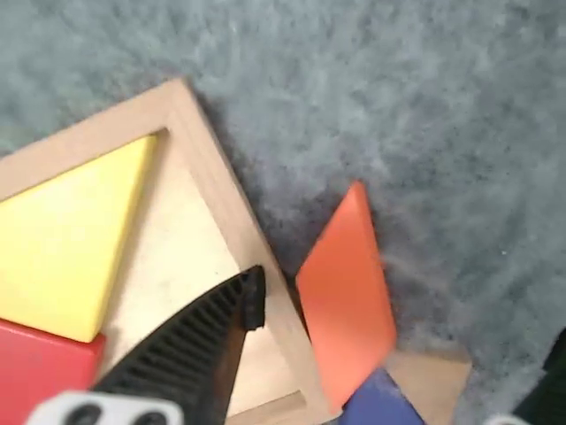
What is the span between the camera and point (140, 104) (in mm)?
108

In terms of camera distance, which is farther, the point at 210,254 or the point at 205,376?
the point at 210,254

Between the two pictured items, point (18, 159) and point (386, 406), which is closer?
point (18, 159)

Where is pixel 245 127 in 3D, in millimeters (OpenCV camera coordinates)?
(-9, -23, 116)

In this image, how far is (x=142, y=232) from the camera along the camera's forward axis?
5.06 inches

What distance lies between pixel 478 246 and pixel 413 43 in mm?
65

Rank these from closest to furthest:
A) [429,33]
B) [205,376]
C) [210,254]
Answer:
[205,376] → [429,33] → [210,254]

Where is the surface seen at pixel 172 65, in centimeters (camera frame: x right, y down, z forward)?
(-2.9, -3.9, 11.1)

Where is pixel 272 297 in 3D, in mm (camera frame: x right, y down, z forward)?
(-2, 29, 127)

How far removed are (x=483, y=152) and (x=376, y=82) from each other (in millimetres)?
37

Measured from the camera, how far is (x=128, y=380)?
0.081 m

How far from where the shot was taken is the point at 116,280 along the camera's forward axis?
0.134 meters

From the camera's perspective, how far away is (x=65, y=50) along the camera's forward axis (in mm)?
111

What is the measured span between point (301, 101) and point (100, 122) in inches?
2.18

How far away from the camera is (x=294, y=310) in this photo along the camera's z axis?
0.424 ft

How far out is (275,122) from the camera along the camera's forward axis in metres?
0.116

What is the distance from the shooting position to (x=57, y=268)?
0.124 m

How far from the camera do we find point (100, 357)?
5.45 inches

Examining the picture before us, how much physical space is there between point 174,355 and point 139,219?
2.06 inches

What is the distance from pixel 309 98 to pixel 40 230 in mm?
88

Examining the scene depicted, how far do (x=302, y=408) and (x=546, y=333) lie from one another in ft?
0.285

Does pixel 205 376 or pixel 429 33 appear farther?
pixel 429 33

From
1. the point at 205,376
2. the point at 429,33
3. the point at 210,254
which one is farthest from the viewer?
the point at 210,254
